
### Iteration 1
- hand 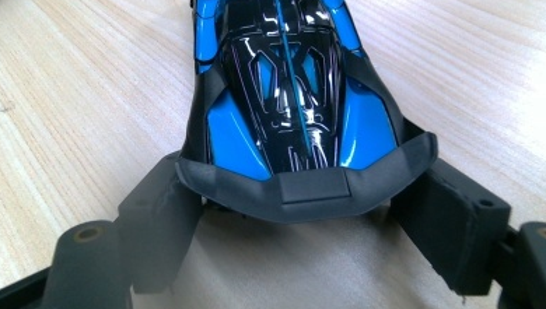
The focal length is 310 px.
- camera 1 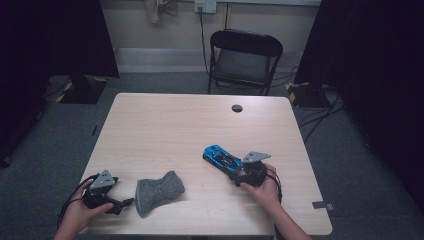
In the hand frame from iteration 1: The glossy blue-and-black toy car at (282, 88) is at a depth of 8.0 cm.

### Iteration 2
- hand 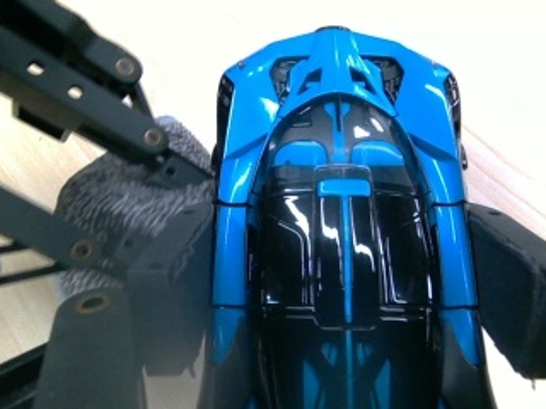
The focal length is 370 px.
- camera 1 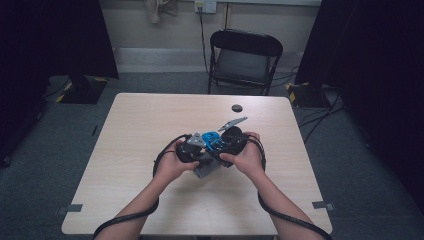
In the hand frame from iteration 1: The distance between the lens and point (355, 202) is 6.5 cm.
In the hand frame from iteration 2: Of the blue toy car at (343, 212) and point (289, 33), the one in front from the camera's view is the blue toy car at (343, 212).
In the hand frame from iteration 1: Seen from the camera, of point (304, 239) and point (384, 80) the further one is point (384, 80).
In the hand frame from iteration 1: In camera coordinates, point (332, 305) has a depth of 8.9 cm.
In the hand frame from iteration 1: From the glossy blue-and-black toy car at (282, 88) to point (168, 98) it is 6.7 cm.
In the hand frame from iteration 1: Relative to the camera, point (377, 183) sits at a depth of 6.8 cm.
